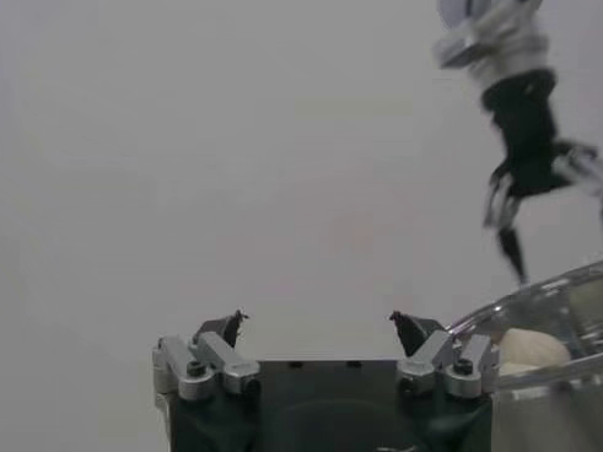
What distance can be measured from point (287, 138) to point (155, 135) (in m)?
0.212

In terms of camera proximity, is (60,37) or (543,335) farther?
(60,37)

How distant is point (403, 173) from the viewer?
0.683 metres

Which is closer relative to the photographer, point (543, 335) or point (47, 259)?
point (543, 335)

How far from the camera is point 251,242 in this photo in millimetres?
634

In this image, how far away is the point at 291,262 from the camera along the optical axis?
2.090ft

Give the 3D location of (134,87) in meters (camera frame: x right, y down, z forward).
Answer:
(-0.269, -0.222, 0.644)

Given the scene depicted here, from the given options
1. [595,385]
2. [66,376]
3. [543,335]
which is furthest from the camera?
[66,376]

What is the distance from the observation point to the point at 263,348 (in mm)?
614

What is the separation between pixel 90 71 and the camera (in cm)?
63.8

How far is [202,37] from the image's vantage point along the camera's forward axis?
2.214 ft

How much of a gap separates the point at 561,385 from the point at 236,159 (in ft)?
1.734

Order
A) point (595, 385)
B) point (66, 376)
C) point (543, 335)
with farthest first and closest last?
point (66, 376) → point (543, 335) → point (595, 385)

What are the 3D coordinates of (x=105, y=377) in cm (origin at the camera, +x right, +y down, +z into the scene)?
(-28.9, 22.3, 58.6)

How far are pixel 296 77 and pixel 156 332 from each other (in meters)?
0.469

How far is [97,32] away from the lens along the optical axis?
648 millimetres

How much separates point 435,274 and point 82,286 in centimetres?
54.9

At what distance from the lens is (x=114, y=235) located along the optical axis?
61.1cm

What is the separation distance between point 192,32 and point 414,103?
0.398 meters

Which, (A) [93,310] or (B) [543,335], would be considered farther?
(A) [93,310]

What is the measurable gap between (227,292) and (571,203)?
61.4 cm

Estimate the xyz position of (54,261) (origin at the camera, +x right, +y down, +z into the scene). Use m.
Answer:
(-0.369, 0.052, 0.596)

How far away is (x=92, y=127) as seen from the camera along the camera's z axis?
2.049ft
